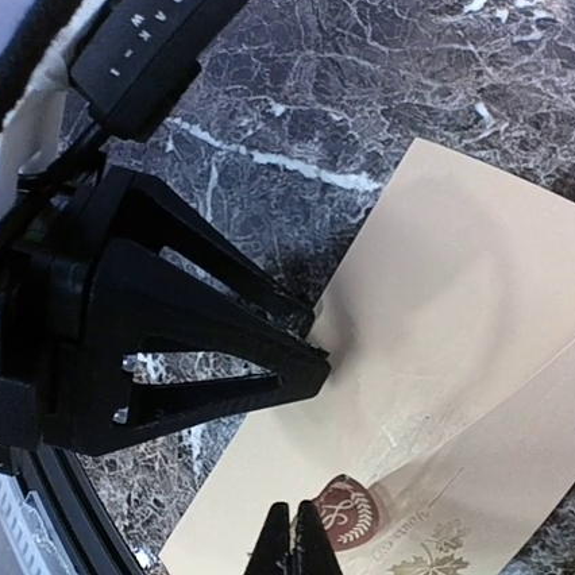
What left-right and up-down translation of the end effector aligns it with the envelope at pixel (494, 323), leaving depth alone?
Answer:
right by 2.5 in, up by 0.7 in
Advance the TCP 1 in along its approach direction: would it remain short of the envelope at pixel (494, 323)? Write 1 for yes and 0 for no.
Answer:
1
